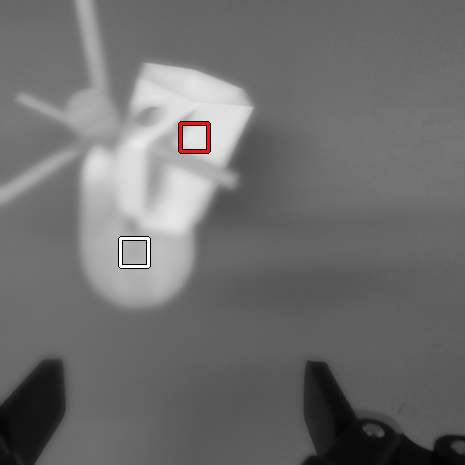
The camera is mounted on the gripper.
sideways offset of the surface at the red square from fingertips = right 0.1 cm
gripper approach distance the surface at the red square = 8.8 cm
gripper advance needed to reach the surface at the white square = 33.6 cm
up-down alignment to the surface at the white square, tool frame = up 0.7 cm
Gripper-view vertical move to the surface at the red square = up
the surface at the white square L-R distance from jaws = left 8.2 cm
